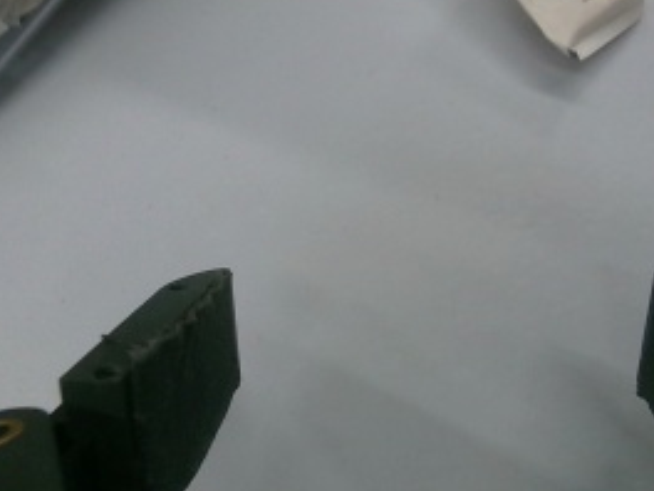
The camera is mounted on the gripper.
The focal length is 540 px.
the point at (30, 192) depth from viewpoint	16.2 cm
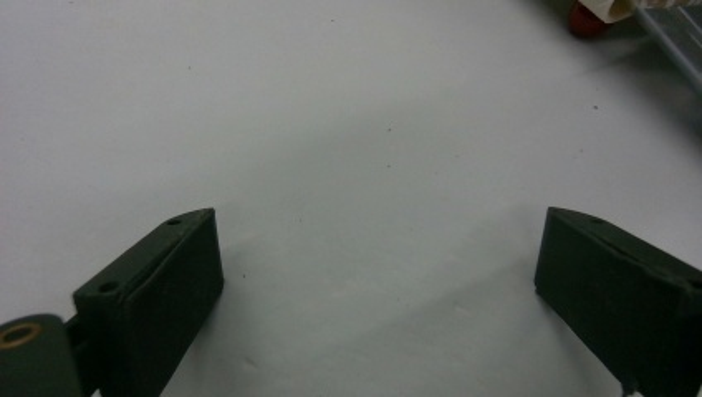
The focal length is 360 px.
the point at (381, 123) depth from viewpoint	12.9 cm
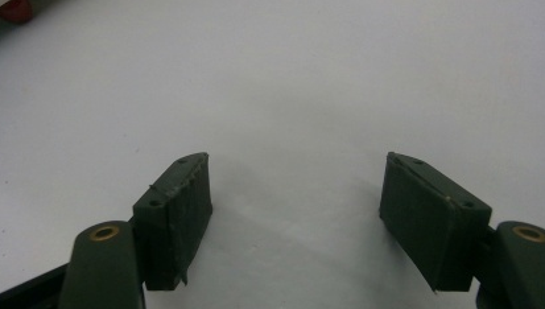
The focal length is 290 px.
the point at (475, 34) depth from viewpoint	15.8 cm
